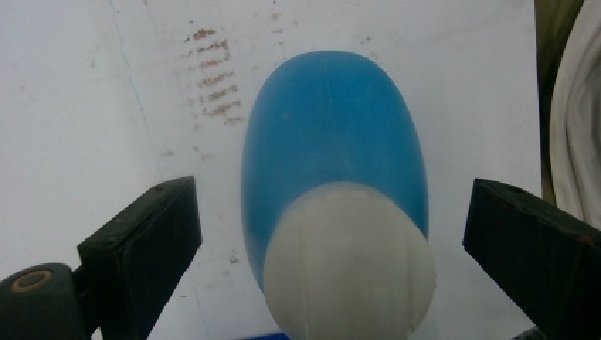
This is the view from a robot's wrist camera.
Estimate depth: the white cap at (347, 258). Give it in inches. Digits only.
2.0
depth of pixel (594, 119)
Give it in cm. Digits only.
31.0
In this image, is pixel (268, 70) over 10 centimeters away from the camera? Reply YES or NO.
YES
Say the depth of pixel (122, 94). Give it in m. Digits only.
0.230
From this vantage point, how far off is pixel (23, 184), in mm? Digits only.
241
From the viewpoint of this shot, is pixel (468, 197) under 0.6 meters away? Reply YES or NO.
YES
